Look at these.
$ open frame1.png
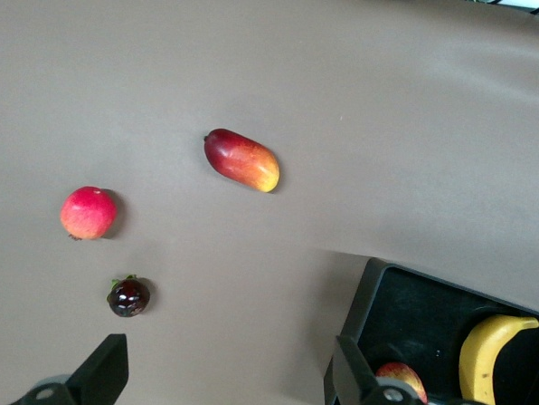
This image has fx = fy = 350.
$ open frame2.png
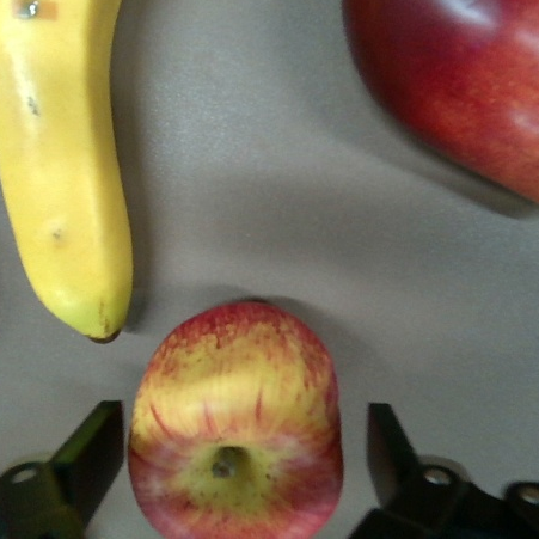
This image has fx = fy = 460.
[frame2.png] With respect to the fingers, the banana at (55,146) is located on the left.
